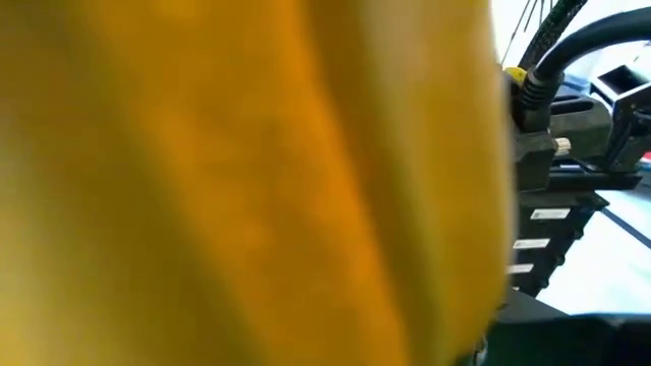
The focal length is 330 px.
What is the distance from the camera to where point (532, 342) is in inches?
1.87

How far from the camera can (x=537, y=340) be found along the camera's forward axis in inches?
1.84

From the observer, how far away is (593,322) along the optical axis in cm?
3.9

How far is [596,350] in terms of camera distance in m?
0.038

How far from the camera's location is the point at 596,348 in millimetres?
38
